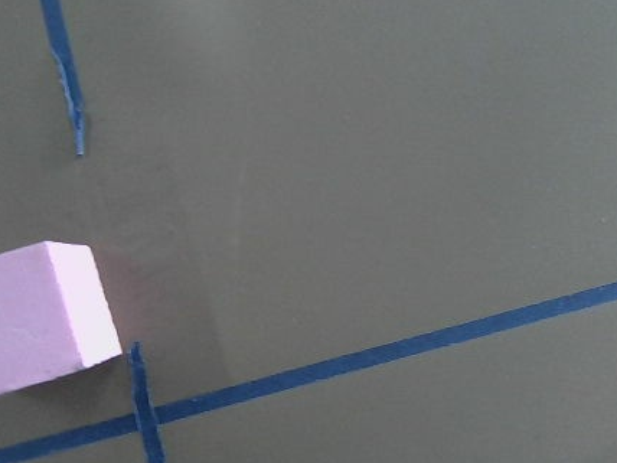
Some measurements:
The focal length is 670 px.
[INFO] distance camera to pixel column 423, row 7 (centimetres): 37.7
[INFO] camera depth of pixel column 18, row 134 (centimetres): 36.8
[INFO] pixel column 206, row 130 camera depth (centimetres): 37.0
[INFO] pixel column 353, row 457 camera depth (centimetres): 35.7
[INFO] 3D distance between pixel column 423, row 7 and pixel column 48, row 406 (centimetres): 29.6
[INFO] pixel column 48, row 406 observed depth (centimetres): 35.8
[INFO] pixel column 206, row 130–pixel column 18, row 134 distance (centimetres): 9.8
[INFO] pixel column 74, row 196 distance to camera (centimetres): 36.6
